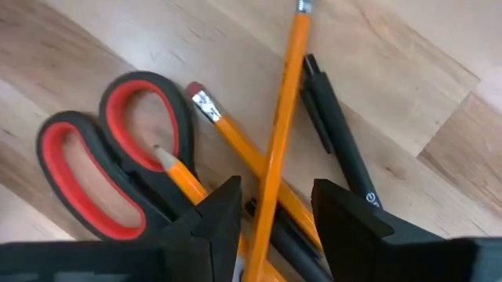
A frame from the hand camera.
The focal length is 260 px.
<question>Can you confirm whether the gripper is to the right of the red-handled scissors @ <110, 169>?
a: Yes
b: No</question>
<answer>a</answer>
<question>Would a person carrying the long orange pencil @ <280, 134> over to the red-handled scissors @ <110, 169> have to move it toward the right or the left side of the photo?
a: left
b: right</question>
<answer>a</answer>
